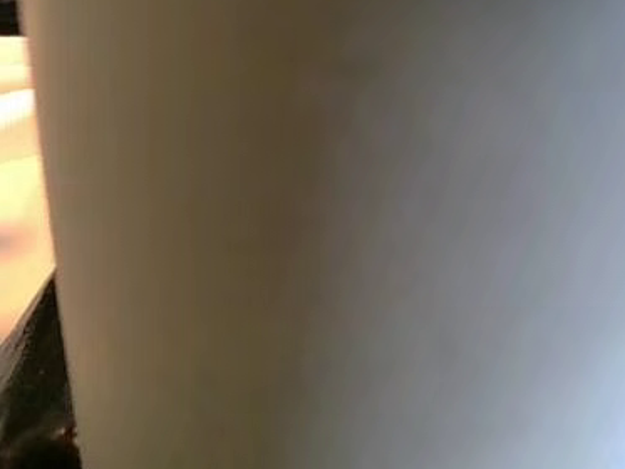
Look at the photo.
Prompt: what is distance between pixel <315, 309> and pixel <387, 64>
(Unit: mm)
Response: 20 mm

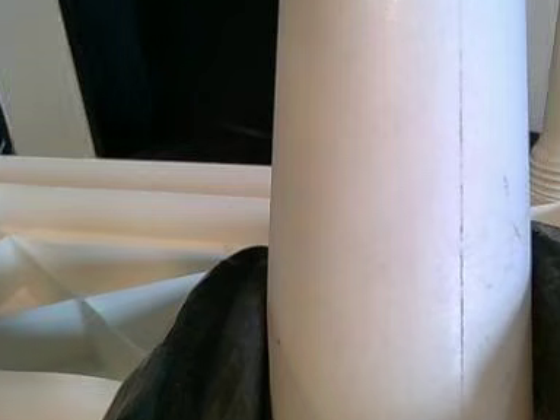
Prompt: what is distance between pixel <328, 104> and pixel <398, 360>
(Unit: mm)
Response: 31 mm

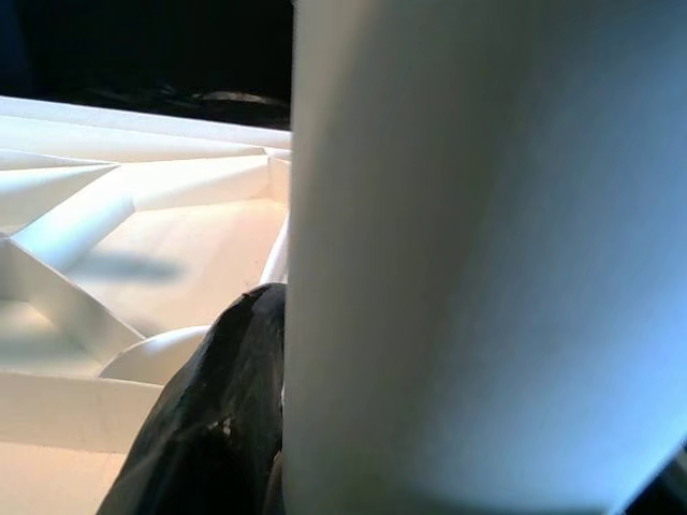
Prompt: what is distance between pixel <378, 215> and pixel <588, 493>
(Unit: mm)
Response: 45 mm

